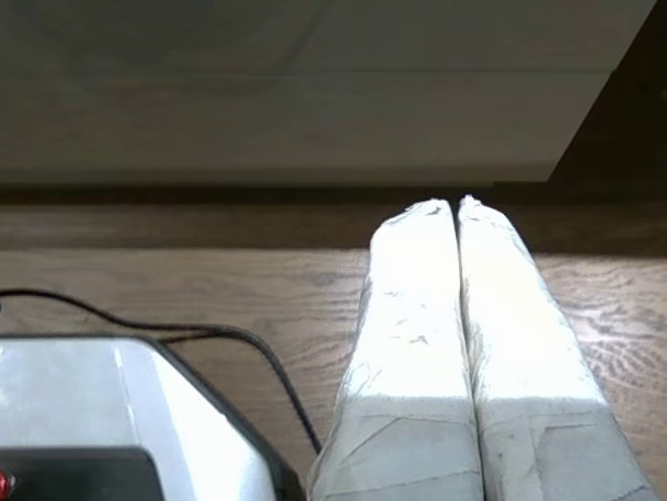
Query: What's the additional depth of the point at (x=384, y=190) compared with the point at (x=104, y=423)? A rough figure will do.
Result: That's about 11 inches.
Query: Which is nearest the camera out of the point at (x=103, y=22) and the point at (x=219, y=159)?
Result: The point at (x=103, y=22) is closer to the camera.
Query: Say the depth of the point at (x=13, y=21). A rough figure will do.
Result: Maybe 21 inches.
Query: Please report the distance between the lens and the point at (x=134, y=146). A rough figure will do.
Result: Around 29 inches.
Query: Is the separation between the point at (x=123, y=37) and the camera under 44 inches?
Result: yes
